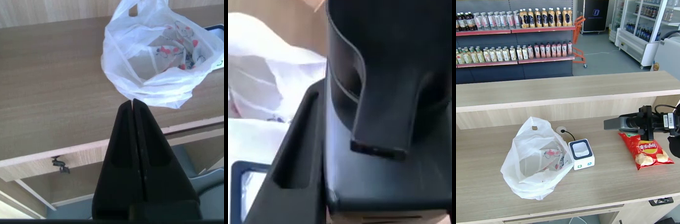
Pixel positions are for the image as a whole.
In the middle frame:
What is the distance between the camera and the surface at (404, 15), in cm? That's 7.1cm.
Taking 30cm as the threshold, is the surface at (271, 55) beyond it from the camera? Yes.
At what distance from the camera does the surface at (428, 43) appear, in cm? Roughly 6.8cm.
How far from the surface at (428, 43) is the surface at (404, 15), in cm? ~0.9cm
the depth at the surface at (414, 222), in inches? About 3.7in.
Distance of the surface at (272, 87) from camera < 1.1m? Yes.
